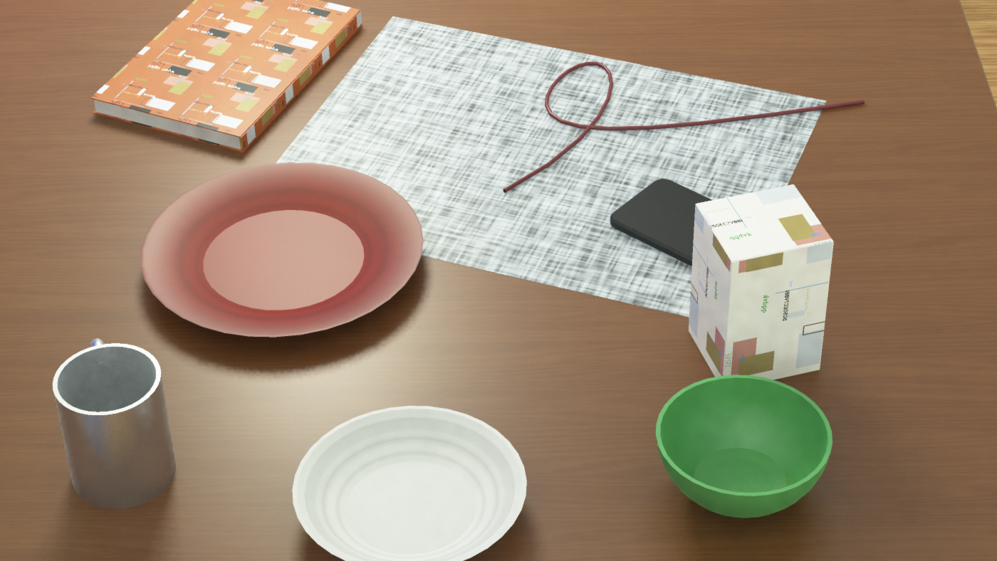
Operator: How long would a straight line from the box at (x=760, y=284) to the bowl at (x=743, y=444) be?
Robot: Straight line: 0.11 m.
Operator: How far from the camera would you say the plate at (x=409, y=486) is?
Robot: Around 1.42 m.
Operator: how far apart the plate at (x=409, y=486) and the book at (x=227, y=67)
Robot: I'd say 0.54 m.
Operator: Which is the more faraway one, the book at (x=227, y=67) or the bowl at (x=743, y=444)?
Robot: The book lies farther out.
